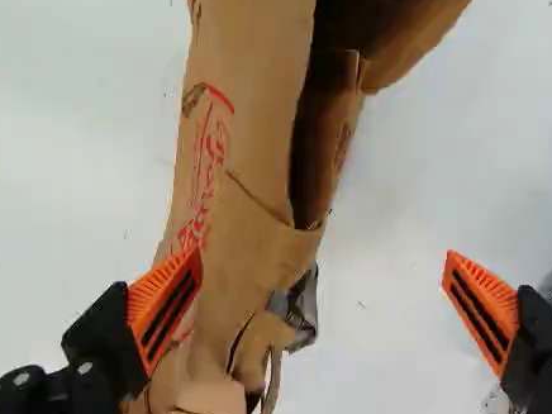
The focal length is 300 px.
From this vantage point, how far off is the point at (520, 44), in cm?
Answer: Its depth is about 29 centimetres.
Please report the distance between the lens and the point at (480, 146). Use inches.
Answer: The depth is 13 inches.
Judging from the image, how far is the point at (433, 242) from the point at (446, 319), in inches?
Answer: Roughly 6 inches.
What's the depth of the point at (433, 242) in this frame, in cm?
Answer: Maybe 40 centimetres.
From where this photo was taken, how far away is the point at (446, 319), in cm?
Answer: Around 46 centimetres.
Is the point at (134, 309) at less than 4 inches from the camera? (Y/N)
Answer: N
